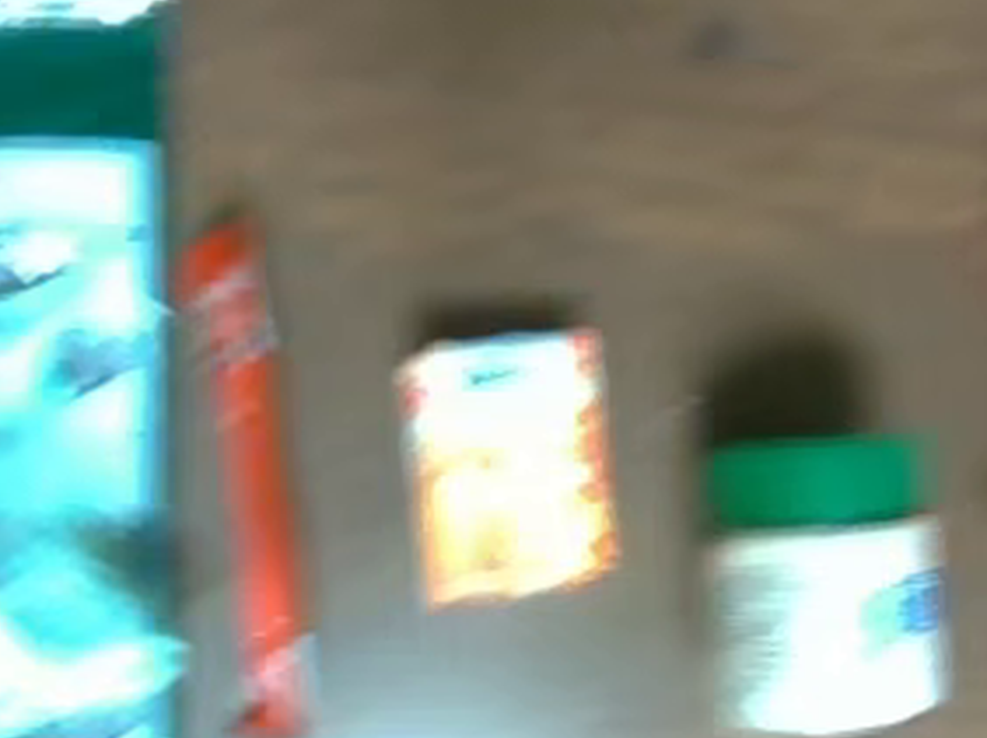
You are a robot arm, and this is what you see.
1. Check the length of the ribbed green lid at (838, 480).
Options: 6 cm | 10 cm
6 cm
